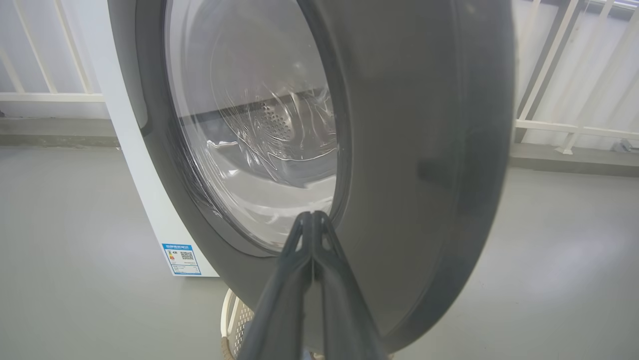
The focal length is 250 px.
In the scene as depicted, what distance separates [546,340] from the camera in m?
0.516

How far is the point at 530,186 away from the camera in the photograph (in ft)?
3.497

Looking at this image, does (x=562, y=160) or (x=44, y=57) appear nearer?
(x=44, y=57)

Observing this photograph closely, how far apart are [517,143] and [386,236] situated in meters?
1.500

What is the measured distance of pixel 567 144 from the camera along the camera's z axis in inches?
44.91

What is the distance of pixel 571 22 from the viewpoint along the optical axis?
0.898m

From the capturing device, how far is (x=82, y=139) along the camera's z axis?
3.520 ft

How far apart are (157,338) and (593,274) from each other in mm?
1131

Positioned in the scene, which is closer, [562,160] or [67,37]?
[67,37]

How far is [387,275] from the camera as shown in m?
0.131

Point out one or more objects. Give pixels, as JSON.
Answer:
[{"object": "door", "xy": [409, 150]}]

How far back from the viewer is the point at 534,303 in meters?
0.593

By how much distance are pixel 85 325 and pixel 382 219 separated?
705 millimetres

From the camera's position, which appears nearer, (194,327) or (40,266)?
(194,327)

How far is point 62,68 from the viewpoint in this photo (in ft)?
3.166

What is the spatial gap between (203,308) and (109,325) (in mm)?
190

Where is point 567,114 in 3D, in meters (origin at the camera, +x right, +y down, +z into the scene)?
(1.146, -0.268, 1.093)

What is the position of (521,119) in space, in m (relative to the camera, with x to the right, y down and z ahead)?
(0.952, -0.252, 1.137)
